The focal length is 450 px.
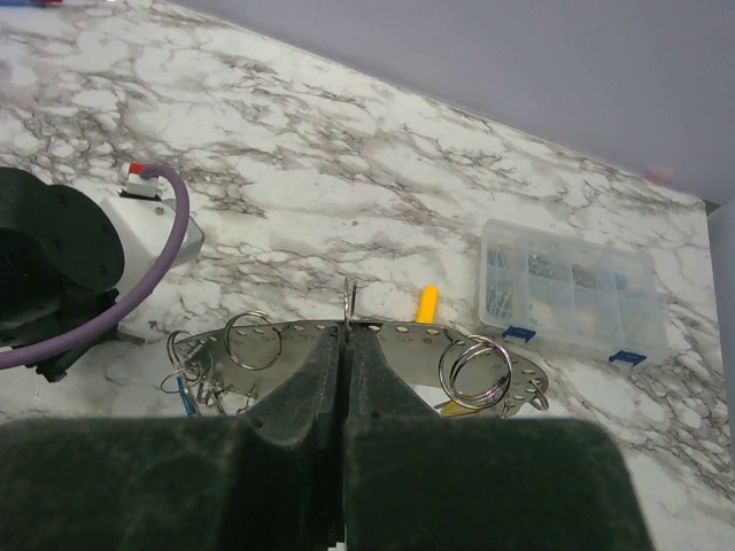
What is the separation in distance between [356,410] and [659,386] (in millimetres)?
525

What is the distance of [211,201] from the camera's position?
52.3 centimetres

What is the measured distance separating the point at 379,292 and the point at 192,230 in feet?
0.744

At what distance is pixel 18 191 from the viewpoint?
195 millimetres

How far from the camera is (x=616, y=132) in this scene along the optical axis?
2.138 feet

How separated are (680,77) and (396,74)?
0.385 metres

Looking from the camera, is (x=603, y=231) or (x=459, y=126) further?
(x=459, y=126)

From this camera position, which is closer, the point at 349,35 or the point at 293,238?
the point at 293,238

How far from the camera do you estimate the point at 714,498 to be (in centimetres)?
42.9

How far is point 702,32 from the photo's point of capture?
527mm

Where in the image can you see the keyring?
[507,374]

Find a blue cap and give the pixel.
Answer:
(185, 394)

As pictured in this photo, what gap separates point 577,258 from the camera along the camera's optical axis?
512 millimetres

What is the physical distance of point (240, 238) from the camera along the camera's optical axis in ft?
1.647

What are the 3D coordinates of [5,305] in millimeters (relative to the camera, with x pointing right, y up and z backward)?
(-172, -13, -209)

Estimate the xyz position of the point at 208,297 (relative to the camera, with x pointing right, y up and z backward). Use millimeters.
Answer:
(-165, -19, -457)

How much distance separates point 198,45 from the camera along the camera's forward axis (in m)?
0.676

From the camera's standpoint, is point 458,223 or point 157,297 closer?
point 157,297

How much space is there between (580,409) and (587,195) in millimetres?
322
